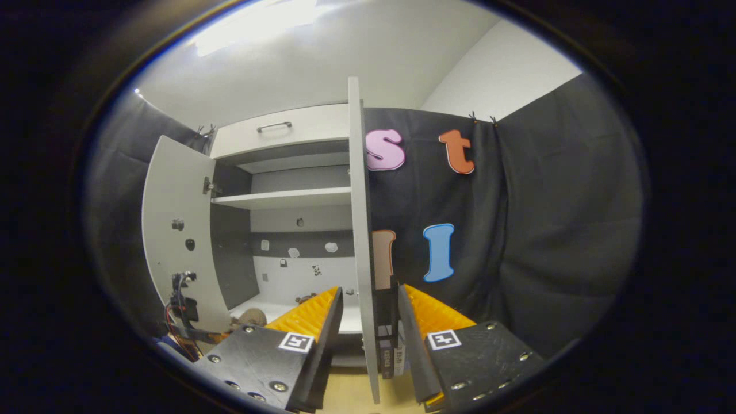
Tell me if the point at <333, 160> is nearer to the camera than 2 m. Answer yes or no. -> Yes
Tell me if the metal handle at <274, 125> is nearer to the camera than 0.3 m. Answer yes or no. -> No
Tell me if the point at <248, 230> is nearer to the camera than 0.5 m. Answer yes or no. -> No
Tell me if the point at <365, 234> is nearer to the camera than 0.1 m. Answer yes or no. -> No
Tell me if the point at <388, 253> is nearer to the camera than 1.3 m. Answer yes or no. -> Yes
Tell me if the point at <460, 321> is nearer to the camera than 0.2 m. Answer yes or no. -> Yes
